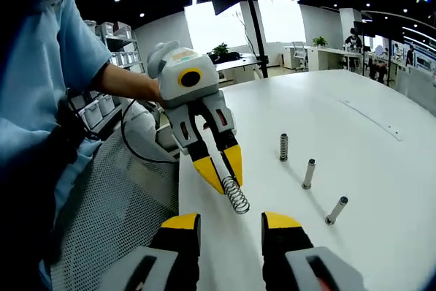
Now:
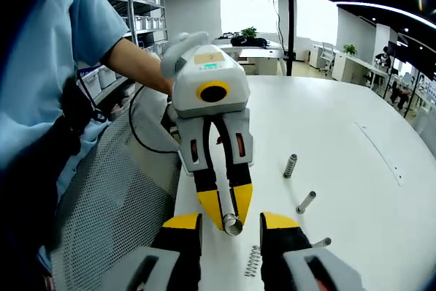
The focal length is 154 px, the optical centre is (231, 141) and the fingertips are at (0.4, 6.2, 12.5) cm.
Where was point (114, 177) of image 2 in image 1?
[113, 192]
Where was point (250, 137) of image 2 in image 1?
[228, 110]
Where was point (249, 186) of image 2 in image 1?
[236, 148]
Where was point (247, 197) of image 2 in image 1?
[238, 158]
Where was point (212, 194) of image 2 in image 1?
[206, 160]
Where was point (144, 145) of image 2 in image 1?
[138, 156]
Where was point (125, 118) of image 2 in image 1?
[118, 135]
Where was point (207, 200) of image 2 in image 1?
[204, 167]
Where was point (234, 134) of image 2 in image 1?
[214, 111]
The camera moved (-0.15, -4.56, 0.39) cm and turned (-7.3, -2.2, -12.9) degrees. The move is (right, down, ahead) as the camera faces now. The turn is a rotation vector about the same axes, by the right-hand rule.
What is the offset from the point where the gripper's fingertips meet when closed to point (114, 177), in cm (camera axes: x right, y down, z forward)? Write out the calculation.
In image 1: (113, 192)
Lens distortion: too large to triangulate
Depth by eye ≈ 19.2 cm
Right of the camera ≈ -19.1 cm
Down from the camera ≈ 5.8 cm
Offset = (right, down, depth) - fingertips = (-19.1, 5.8, 19.2) - (0.4, 6.2, 12.5) = (-19.5, -0.4, 6.7) cm
Between the fingers? no
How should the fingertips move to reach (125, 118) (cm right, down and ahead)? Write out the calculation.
In image 1: (118, 135)
Lens distortion: too large to triangulate
Depth by eye ≈ 23.6 cm
Right of the camera ≈ -19.9 cm
Down from the camera ≈ -4.3 cm
Offset = (right, down, depth) - fingertips = (-19.9, -4.3, 23.6) - (0.4, 6.2, 12.5) = (-20.3, -10.5, 11.1) cm
Between the fingers? no
